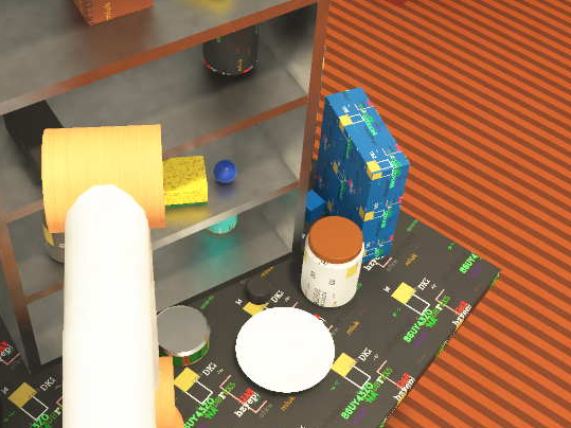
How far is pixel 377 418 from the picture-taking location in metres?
1.448

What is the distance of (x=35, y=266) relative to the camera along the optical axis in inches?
53.11

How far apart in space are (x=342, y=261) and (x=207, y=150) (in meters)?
0.249

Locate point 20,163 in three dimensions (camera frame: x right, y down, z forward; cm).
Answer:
(-31.4, -6.0, 123.5)

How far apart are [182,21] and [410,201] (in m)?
1.666

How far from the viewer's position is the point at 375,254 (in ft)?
5.285

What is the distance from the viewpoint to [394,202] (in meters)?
1.520

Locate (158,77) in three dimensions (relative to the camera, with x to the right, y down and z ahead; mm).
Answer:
(-163, -174, 1338)

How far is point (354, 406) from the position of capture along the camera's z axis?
4.785 feet

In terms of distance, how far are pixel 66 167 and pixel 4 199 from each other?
28.1 cm

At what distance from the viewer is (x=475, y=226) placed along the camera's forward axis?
2713 mm

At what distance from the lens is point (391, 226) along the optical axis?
5.137 feet

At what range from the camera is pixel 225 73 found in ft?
4.391
